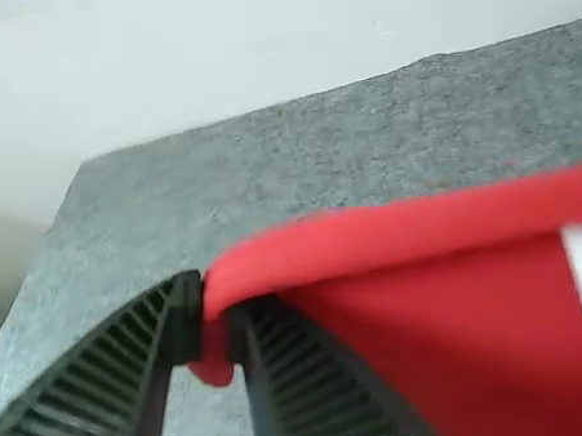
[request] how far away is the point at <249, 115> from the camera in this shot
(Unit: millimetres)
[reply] Roughly 524 mm from the viewpoint.
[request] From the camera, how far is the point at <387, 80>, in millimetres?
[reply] Close to 464 mm.
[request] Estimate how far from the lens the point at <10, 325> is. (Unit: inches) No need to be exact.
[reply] About 20 in.
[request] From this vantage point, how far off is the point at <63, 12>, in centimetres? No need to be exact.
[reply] 46 cm.
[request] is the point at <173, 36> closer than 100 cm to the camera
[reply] yes
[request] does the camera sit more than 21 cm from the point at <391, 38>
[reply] yes
